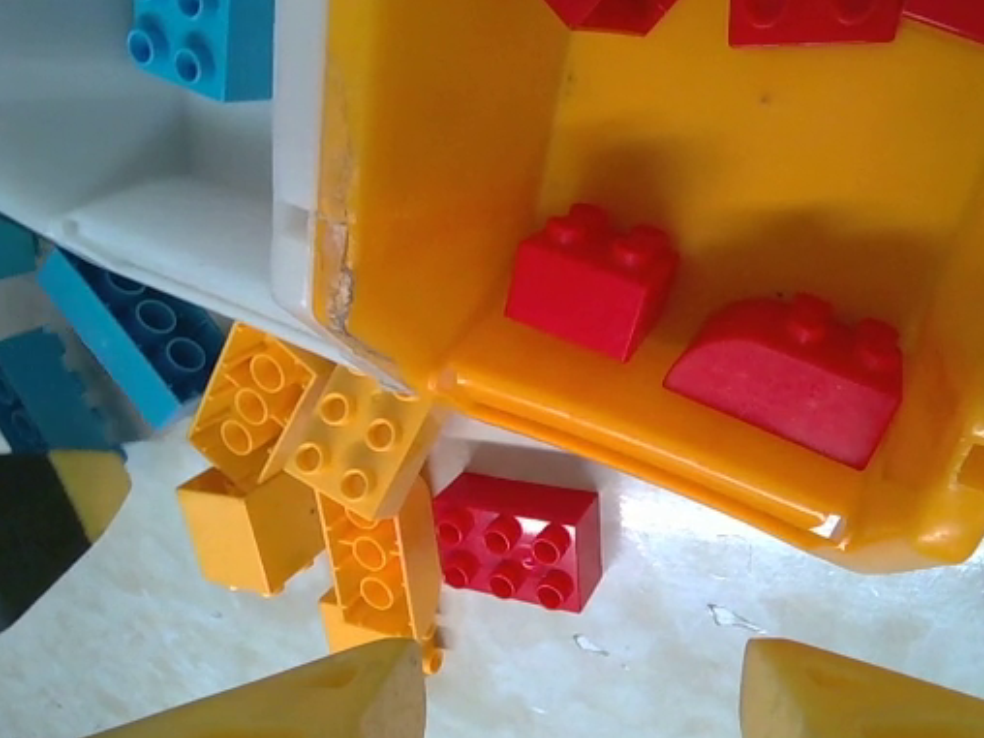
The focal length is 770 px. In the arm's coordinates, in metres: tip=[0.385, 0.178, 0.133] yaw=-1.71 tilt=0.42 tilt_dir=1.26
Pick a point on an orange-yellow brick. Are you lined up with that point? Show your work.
Orange-yellow brick: at (256, 535)
Spot straight below the gripper: (737, 413)
Gap right in the image ≈ -0.157 m
Gap up in the image ≈ -0.073 m
Image right, in the arm's axes = (cos(yaw), sin(yaw)) = (cos(-1.71), sin(-1.71)) = (-0.139, -0.990)
Image up, in the arm's axes = (-sin(yaw), cos(yaw)) = (0.990, -0.139)
Move = gap right × image right + gap up × image up = -0.157 × (-0.139, -0.990) + (-0.073) × (0.990, -0.139) = (-0.050, 0.166) m
Goal = tip + move = (0.385, 0.178) + (-0.050, 0.166) = (0.335, 0.344) m
Distance to move = √((-0.050)² + 0.166²) = 0.173 m
Lined up (within 0.02 m)? 0.173 ≥ 0.02, so no
